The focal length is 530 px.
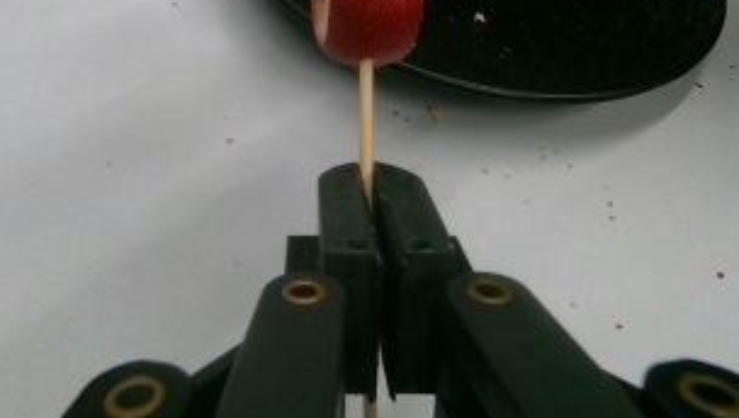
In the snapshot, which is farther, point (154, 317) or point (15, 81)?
point (15, 81)

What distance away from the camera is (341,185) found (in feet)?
0.323

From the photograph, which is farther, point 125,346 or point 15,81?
point 15,81

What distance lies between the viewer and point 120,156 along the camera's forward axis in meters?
0.154

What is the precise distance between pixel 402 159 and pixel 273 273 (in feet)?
0.191

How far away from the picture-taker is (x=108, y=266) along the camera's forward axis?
13.6 cm

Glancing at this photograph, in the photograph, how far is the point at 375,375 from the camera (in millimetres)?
85

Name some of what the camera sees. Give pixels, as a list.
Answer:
- thin wooden skewer (363, 115)

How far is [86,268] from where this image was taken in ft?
0.442

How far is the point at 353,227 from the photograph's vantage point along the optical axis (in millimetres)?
85

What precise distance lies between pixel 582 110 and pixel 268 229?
0.126m

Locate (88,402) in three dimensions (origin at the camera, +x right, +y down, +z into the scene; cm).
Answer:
(-3.0, 2.1, 5.5)

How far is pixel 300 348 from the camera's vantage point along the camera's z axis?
6.2 centimetres

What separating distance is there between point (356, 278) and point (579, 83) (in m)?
0.133

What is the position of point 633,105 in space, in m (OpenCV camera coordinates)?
(0.099, -0.040, 0.210)

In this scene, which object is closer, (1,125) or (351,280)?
(351,280)

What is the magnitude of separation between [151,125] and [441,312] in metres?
0.125

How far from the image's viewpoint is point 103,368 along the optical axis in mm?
124
